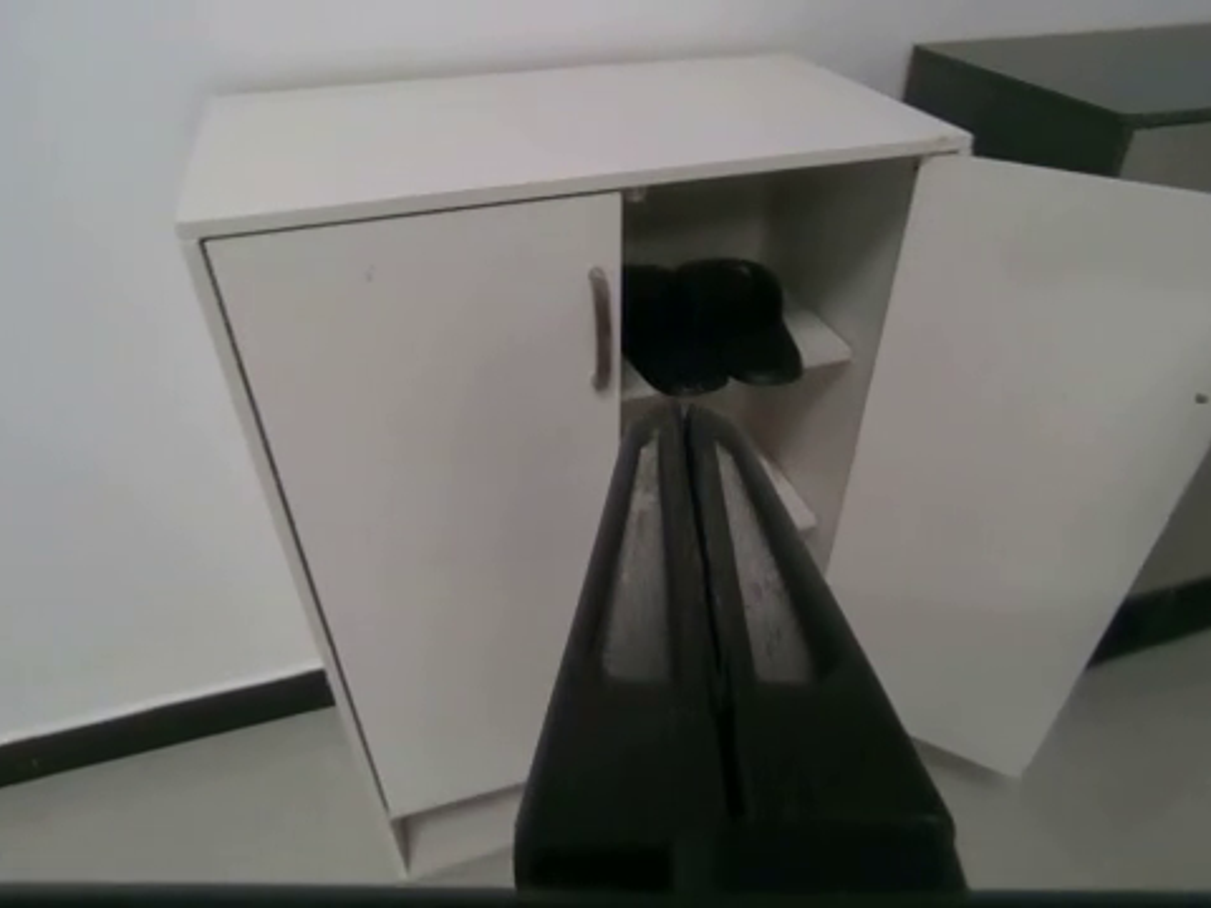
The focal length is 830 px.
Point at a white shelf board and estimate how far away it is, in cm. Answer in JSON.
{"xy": [346, 152], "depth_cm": 56.5}
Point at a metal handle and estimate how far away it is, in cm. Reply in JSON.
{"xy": [599, 276], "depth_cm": 57.3}
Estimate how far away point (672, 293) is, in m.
0.84
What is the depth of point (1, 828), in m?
1.02
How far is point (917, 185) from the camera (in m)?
0.63
